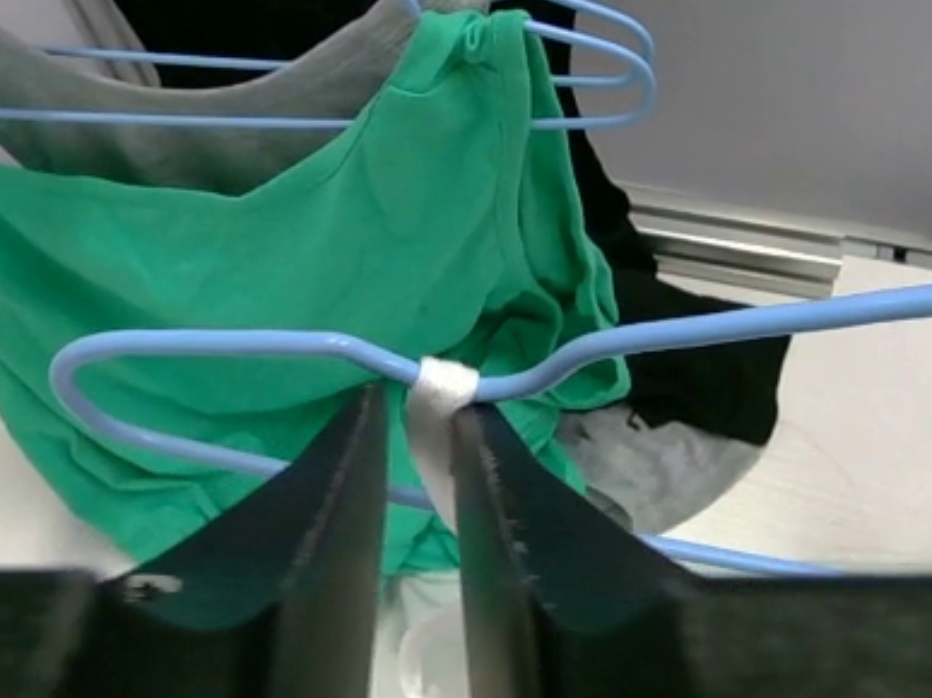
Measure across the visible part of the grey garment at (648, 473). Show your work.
Real span ~ 9.2 cm
Opposite edges: (566, 449), (718, 495)
Span in pixels = sqrt((718 - 566)**2 + (495 - 449)**2) = 159 px
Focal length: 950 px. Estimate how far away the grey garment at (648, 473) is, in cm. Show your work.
Distance from the camera = focal length * real span / span in pixels = 950 * 9.2 / 159 = 55.0 cm
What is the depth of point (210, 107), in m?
0.370
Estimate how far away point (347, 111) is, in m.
0.352
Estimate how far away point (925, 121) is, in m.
0.569
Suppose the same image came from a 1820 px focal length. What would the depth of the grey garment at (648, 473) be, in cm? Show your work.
Distance from the camera = focal length * real span / span in pixels = 1820 * 9.2 / 159 = 105.3 cm
